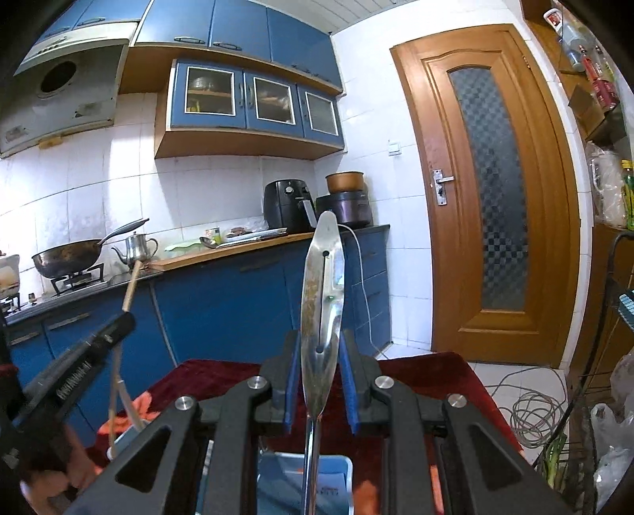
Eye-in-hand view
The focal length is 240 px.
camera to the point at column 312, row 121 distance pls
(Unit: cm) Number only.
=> 120.3
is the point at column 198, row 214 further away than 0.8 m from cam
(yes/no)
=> yes
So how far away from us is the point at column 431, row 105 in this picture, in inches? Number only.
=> 36.0
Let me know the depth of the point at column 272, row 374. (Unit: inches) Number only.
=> 3.4
